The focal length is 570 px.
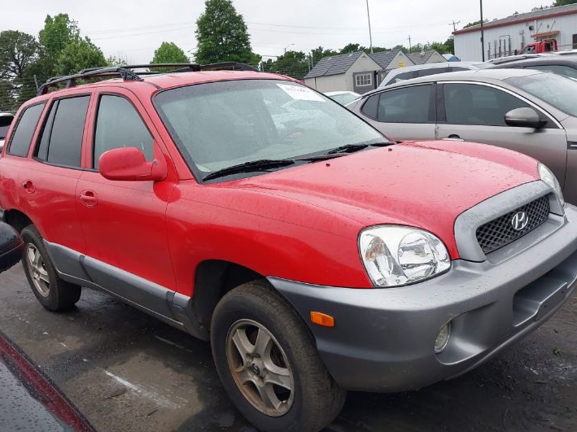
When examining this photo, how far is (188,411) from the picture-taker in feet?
10.2

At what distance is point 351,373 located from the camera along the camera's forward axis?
7.64 ft

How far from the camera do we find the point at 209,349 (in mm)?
3854

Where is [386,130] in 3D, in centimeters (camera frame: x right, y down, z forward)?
(111, -97, 649)

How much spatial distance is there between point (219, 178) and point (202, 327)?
803mm

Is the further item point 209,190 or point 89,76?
point 89,76

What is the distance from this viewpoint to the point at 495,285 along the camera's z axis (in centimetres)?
233

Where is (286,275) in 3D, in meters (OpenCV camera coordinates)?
(-0.01, 0.25, 2.40)

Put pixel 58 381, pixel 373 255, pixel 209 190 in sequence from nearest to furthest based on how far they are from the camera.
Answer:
pixel 373 255
pixel 209 190
pixel 58 381

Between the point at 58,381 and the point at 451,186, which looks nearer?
the point at 451,186

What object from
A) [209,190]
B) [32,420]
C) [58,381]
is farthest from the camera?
[58,381]

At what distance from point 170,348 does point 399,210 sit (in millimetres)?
2177

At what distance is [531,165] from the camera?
3.21 meters

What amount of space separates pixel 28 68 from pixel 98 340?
70367mm

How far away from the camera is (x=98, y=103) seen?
382 centimetres

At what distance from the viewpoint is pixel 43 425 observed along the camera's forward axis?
53.1 inches

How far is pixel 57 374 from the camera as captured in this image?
3.71m

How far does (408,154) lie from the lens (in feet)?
10.7

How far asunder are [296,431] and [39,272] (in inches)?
123

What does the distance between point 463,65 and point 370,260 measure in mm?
13831

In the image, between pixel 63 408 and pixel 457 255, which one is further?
pixel 457 255

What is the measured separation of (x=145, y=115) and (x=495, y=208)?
1971mm

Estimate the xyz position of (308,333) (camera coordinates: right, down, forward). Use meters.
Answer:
(0.09, 0.51, 2.45)
